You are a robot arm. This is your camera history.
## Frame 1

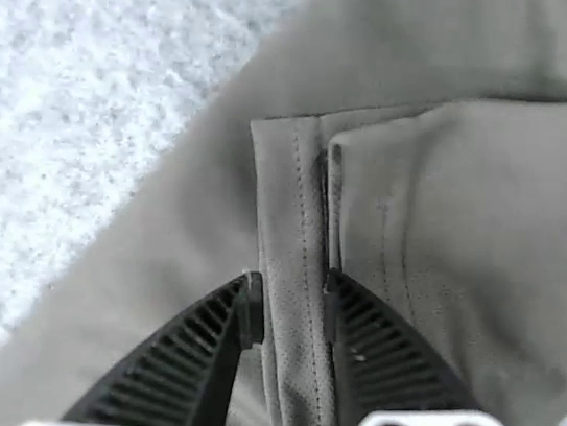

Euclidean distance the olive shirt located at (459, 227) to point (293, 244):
4.8 centimetres
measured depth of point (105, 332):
15.8 centimetres
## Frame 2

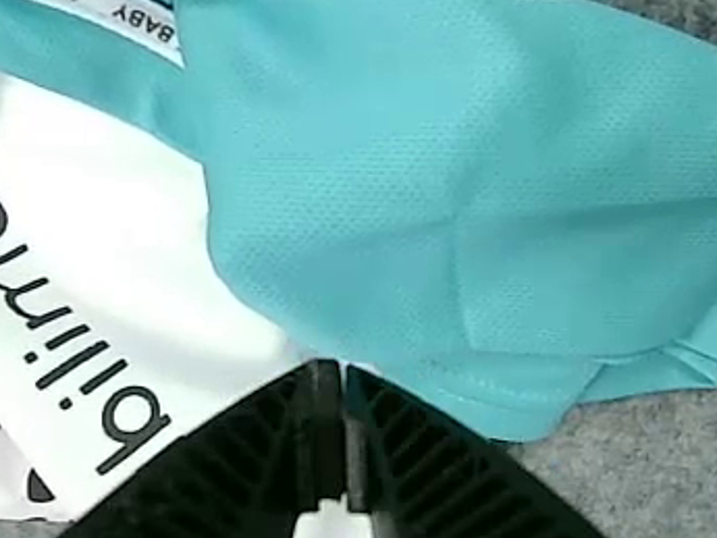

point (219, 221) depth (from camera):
18.1 centimetres
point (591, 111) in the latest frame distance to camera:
18.0 centimetres
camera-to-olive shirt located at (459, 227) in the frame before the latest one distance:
13.8 centimetres
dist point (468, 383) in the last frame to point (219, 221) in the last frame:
7.8 centimetres
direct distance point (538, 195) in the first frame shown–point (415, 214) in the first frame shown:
3.4 centimetres
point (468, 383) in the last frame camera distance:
22.6 centimetres
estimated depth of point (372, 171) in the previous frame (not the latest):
13.5 centimetres
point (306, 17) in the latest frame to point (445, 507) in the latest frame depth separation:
8.8 centimetres
